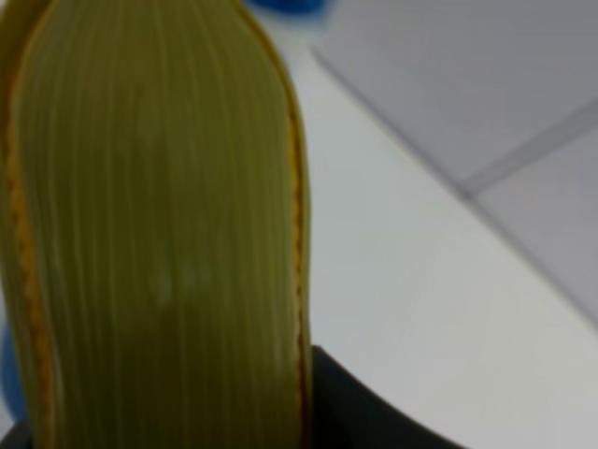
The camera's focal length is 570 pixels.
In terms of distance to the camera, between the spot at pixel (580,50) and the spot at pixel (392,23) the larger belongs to the spot at pixel (392,23).
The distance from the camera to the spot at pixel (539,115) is 37.1 cm.
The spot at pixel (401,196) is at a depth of 42.0 cm.
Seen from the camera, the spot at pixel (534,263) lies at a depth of 42.2 cm.
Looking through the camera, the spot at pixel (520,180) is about 42.0 cm away.
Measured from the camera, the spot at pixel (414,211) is 41.8 cm away.
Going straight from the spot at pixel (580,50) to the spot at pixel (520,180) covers 12.0 cm.
